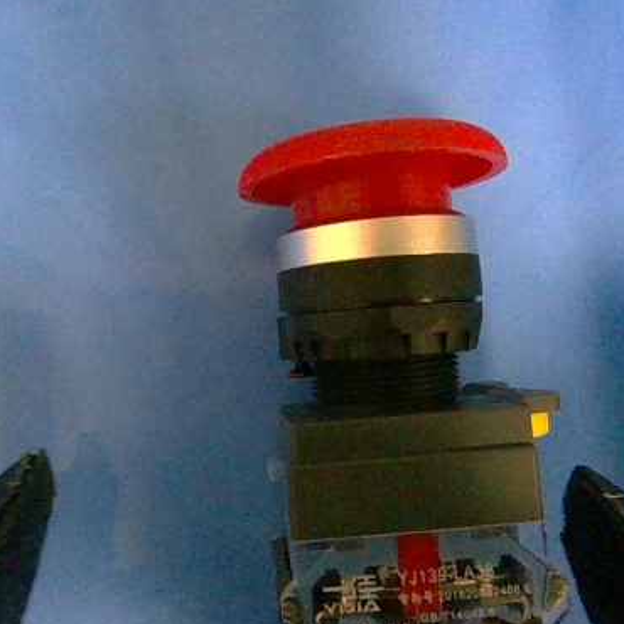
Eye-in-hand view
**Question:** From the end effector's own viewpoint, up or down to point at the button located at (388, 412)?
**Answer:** Up.

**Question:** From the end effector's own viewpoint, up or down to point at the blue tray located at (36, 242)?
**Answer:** Up.

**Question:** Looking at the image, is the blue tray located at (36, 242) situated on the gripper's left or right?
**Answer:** Left.

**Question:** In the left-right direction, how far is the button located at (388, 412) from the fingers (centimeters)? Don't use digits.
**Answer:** Right one centimetre.

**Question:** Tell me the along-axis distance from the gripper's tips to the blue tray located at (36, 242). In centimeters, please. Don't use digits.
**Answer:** Three centimetres.

